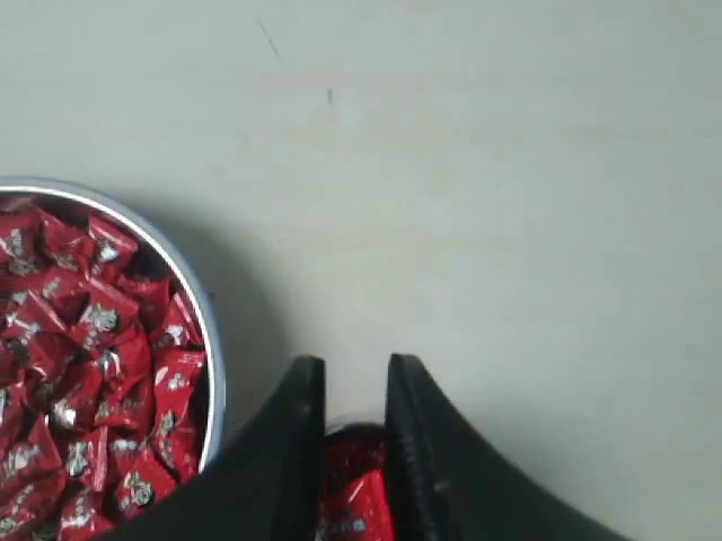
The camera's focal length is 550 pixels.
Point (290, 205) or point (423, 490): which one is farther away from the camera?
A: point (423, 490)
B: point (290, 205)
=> B: point (290, 205)
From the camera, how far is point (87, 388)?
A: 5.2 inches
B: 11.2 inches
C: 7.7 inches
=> B: 11.2 inches
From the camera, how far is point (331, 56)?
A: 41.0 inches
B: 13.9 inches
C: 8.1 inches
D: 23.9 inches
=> B: 13.9 inches
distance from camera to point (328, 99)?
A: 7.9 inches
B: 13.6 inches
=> B: 13.6 inches
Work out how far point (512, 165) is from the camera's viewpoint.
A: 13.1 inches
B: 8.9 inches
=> A: 13.1 inches
